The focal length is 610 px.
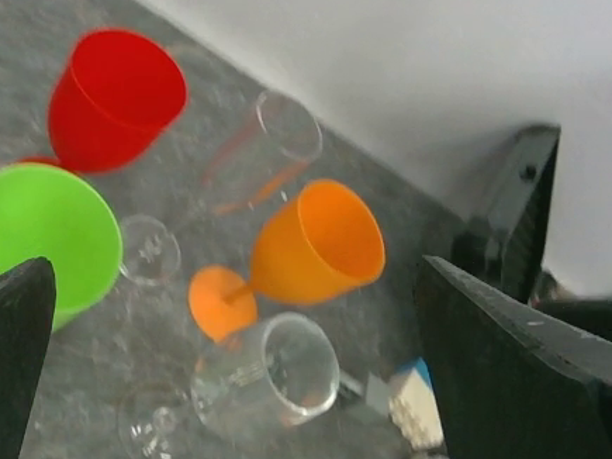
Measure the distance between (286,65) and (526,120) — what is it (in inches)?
12.54

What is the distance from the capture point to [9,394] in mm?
115

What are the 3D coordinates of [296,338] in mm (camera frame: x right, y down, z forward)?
(-7, 67, 378)

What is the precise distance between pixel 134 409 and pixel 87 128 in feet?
0.73

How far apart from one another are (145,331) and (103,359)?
45 millimetres

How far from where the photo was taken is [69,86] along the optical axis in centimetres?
35.8

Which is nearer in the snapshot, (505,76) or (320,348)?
(320,348)

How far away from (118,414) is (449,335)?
386 millimetres

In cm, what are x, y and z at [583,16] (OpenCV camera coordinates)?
(30.4, -23.6, 68.8)

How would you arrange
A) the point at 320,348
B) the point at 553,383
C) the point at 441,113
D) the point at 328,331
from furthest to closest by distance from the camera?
the point at 441,113
the point at 328,331
the point at 320,348
the point at 553,383

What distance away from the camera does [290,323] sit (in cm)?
36.9

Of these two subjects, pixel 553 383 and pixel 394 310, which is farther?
pixel 394 310

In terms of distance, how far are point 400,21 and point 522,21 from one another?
13.4 centimetres

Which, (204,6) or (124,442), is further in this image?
(204,6)

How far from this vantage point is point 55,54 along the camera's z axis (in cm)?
56.1

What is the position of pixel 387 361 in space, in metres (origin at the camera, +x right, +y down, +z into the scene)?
(0.086, 0.142, 0.680)

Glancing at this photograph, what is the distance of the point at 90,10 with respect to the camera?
615mm

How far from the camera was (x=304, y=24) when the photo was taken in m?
0.72

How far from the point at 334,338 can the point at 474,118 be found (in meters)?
0.36

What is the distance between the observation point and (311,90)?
795 mm

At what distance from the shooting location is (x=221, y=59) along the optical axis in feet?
2.37

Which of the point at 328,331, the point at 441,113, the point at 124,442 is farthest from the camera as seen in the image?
the point at 441,113

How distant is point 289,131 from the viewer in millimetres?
414
